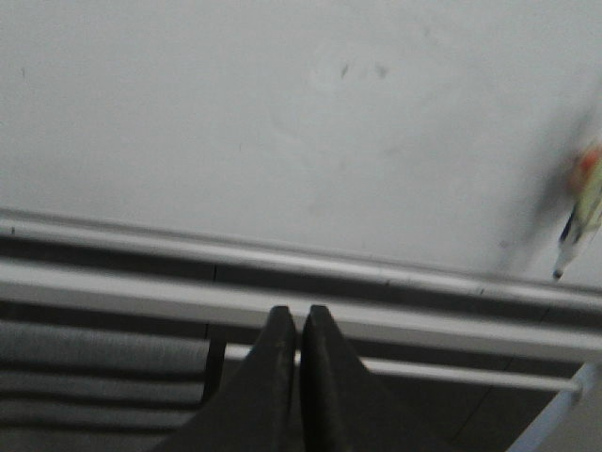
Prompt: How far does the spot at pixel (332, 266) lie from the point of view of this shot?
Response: 289 millimeters

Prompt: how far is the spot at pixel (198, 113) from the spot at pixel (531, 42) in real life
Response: 159 millimeters

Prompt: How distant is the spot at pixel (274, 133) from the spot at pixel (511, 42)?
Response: 118 millimeters

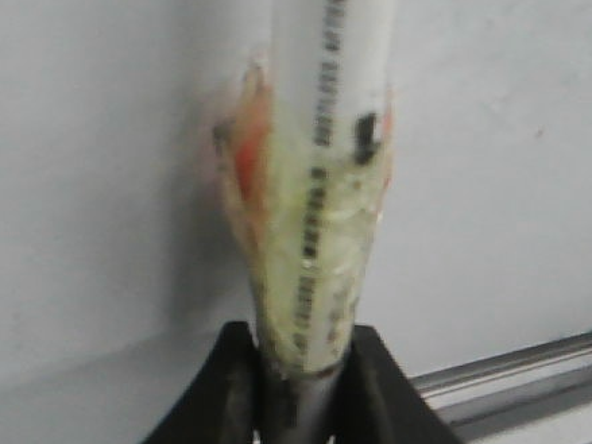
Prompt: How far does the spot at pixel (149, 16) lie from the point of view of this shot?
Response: 87 millimeters

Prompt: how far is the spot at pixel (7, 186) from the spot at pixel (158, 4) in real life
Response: 33 millimeters

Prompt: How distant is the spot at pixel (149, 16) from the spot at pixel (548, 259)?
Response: 118 millimeters

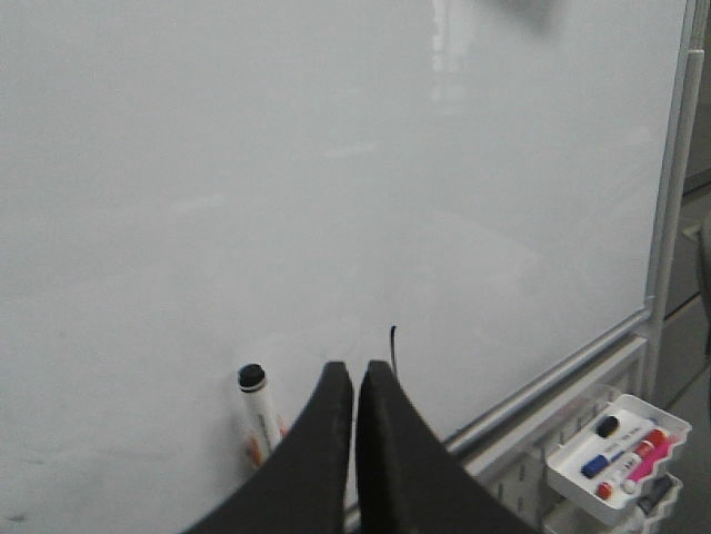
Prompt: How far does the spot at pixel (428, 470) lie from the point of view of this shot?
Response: 75 millimeters

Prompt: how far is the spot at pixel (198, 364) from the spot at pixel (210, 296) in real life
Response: 38 millimeters

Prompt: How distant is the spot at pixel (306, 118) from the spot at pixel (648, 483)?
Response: 575 millimeters

